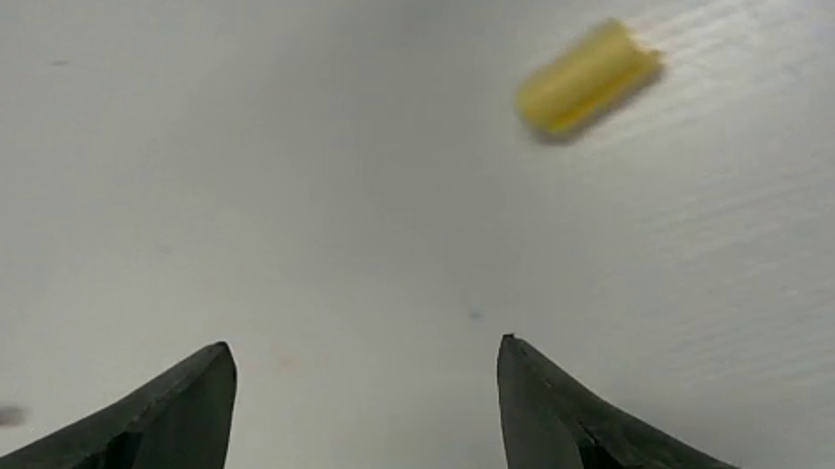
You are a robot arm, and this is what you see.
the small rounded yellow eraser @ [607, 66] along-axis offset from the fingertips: 10.2 centimeters.
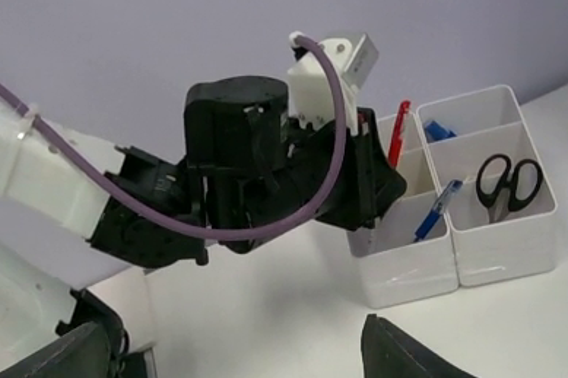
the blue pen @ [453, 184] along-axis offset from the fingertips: 30.7 centimeters.
